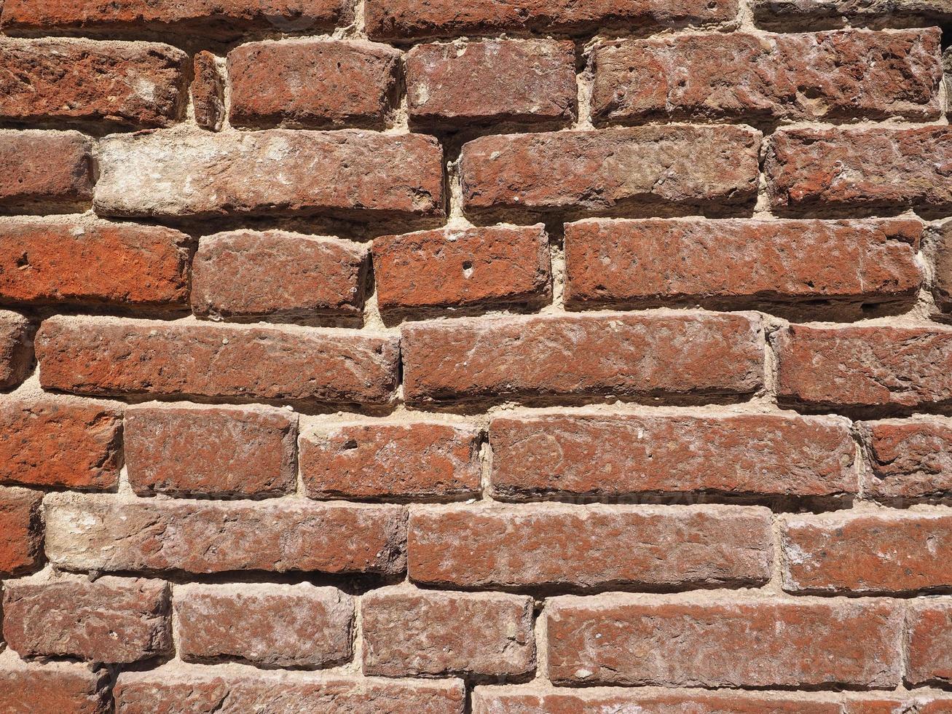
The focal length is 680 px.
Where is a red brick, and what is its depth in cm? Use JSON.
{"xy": [672, 456], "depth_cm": 46.6}
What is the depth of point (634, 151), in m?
0.469
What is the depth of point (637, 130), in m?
0.469
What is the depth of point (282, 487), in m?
0.479
